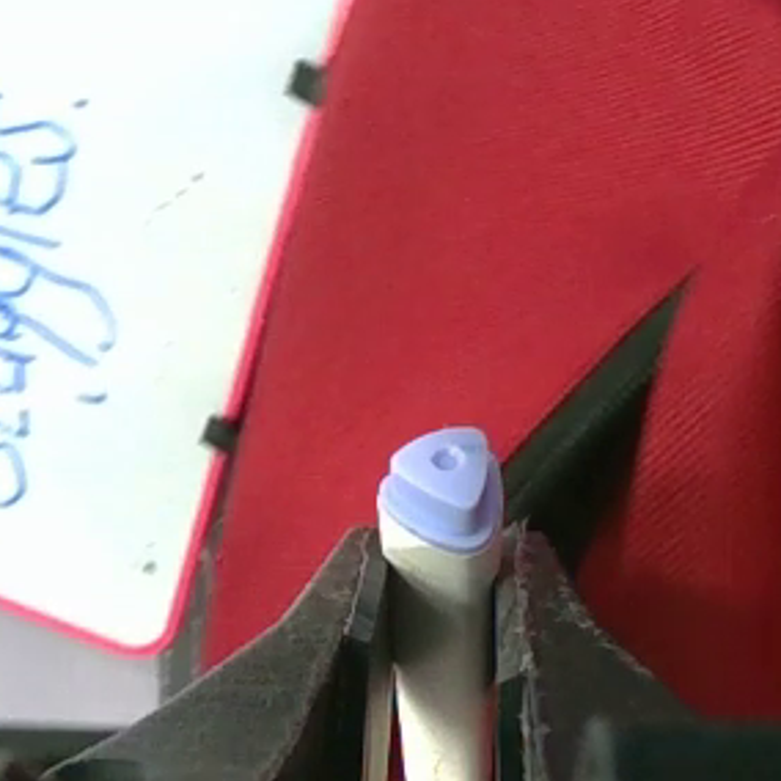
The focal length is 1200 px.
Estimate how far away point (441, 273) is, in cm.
20.4
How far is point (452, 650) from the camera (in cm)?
13.7
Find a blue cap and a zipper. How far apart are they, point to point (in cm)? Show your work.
Blue cap: at (438, 490), depth ~ 12.7 cm
Zipper: at (570, 463), depth ~ 15.7 cm
Difference in the image plane ~ 1.6 cm
Depth difference = 15.7 - 12.7 = 3.0 cm
Distance = sqrt(difference in the image plane**2 + depth difference**2) = sqrt(1.6**2 + 3.0**2) = 3.4 cm
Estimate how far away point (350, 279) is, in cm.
22.8
